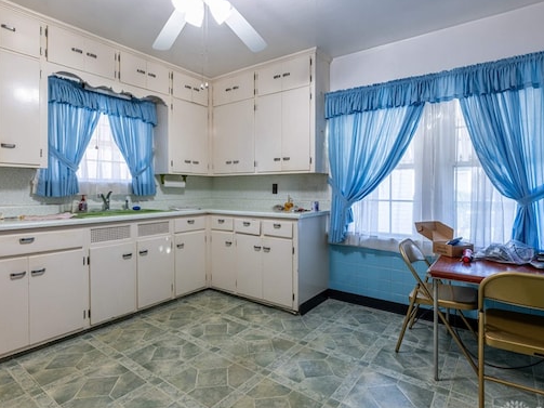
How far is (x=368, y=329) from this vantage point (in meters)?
2.71

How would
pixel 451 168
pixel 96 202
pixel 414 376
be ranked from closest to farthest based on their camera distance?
pixel 414 376 → pixel 451 168 → pixel 96 202

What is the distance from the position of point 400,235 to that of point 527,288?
147 cm

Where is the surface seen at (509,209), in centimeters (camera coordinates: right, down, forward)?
(191, 4, 244)

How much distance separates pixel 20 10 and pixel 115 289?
2.40 m

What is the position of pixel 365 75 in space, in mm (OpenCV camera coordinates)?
(971, -1347, 3149)

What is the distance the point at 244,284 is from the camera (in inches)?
133

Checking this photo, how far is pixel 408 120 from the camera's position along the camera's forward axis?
2.81 meters

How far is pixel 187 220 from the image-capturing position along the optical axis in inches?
135

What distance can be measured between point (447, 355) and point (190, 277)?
2.55 metres

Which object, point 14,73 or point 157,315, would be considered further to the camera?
point 157,315

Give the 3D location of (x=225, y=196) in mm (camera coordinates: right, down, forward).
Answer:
(-674, -116, 4418)

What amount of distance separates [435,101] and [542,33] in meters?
0.83

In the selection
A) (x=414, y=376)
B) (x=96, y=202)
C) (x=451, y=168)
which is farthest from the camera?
(x=96, y=202)

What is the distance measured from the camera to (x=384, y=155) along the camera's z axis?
9.73 ft

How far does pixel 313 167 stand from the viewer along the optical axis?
3.19m

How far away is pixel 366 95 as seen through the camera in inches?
120

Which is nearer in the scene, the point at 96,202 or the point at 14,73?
the point at 14,73

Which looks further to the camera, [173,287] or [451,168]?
[173,287]

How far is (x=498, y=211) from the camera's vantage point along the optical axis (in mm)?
2480

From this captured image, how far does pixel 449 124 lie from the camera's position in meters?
2.66

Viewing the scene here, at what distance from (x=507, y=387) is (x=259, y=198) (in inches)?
116

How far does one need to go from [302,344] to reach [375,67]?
2.72 meters
